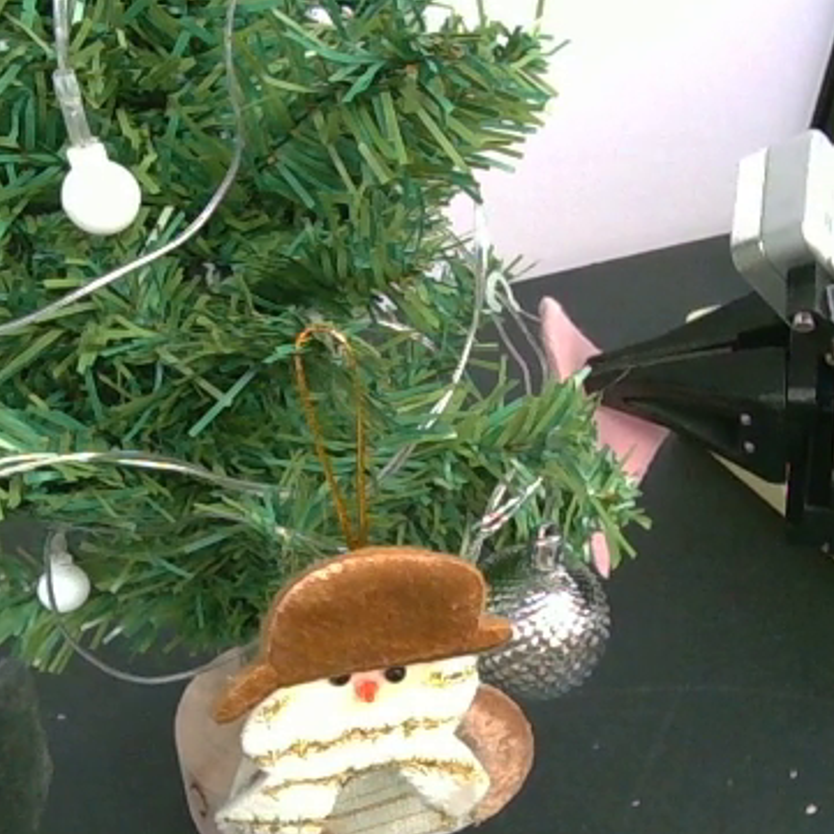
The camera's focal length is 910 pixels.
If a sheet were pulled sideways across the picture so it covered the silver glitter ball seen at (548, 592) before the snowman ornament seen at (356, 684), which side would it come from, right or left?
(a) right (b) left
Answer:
a
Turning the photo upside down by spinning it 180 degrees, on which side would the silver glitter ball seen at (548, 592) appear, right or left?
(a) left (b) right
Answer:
a
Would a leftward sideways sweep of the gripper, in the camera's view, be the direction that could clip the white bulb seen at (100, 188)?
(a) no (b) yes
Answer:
b
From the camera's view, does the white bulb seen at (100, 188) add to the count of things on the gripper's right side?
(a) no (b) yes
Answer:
a
